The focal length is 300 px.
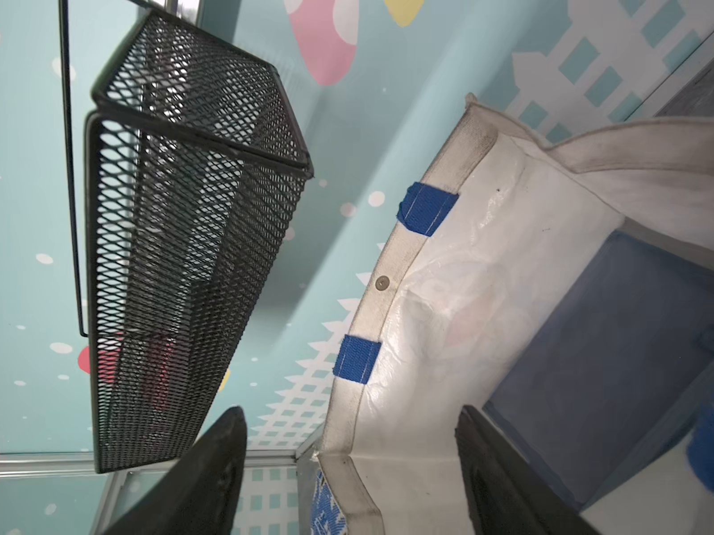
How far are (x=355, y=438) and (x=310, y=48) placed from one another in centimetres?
32.4

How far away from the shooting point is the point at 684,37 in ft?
0.968

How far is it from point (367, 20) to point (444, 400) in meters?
0.343

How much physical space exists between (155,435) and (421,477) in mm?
252

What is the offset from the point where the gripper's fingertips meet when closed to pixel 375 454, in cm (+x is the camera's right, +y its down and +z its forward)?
(1.7, 11.1, 18.2)

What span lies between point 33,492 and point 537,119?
3.555 ft

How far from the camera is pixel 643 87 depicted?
321 mm

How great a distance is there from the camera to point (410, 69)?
10.89 inches

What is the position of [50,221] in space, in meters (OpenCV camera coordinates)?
(-0.335, -0.047, 0.322)

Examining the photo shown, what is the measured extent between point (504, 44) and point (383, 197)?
7.04 inches

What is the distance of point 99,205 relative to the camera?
0.118 m

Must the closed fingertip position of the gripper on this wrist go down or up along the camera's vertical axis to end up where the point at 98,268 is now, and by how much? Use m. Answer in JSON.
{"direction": "up", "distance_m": 0.048}

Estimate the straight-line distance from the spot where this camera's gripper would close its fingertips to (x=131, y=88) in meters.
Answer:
0.141

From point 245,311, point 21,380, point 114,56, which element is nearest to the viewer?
point 114,56

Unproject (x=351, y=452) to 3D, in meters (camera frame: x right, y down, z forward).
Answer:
(-0.005, 0.154, 0.271)

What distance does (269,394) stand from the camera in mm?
654

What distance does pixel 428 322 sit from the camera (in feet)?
0.977

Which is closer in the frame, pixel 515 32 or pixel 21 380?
pixel 515 32

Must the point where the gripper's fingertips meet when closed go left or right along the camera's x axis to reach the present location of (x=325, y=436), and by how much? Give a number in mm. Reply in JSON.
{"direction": "left", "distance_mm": 28}

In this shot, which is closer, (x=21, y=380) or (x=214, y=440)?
(x=214, y=440)

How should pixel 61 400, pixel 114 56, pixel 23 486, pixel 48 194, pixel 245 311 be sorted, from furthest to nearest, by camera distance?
pixel 23 486 > pixel 61 400 > pixel 48 194 > pixel 245 311 > pixel 114 56

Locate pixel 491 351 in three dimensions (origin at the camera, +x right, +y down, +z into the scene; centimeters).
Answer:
(14.4, 8.4, 32.6)

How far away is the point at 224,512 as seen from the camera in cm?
8.3

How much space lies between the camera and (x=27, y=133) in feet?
0.860

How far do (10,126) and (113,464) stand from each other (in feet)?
1.002

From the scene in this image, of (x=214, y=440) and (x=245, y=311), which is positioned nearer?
(x=214, y=440)

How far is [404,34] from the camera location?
257 millimetres
